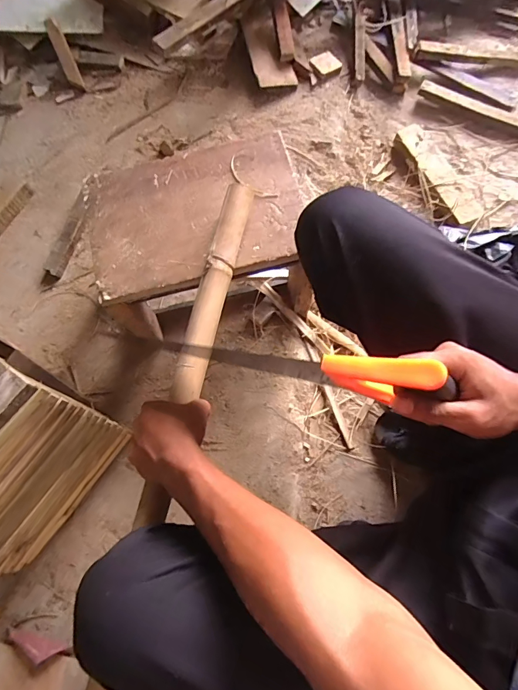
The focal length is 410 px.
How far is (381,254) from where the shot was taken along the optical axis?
1.474 ft

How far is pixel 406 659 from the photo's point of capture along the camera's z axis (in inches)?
8.54

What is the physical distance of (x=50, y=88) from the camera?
1.009 m

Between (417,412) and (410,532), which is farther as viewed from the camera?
(410,532)

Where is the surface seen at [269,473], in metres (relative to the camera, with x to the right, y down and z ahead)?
(0.017, 0.220, 0.695)

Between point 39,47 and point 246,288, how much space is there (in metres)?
0.885

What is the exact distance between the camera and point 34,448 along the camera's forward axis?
0.495 m

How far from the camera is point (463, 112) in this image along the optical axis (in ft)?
3.054

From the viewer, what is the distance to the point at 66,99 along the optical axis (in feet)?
3.251

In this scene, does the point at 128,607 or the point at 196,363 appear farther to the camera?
the point at 196,363

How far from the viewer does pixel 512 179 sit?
890 millimetres

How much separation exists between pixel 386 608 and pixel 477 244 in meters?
0.701

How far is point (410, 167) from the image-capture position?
2.823ft

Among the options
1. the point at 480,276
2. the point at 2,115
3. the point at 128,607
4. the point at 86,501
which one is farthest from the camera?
the point at 2,115

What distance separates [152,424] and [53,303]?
1.644 feet

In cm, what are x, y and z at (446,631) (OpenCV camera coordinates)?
(14.9, 22.9, 32.6)

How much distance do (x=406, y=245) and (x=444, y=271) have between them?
47mm

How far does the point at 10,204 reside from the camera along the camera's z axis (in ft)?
2.860

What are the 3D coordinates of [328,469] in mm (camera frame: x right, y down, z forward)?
(121, 219, 716)

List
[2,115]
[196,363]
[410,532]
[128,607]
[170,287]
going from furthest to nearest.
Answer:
[2,115]
[170,287]
[196,363]
[410,532]
[128,607]

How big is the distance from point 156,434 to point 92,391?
0.368m

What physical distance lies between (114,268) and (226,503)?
15.13 inches

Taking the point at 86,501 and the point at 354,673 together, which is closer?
the point at 354,673
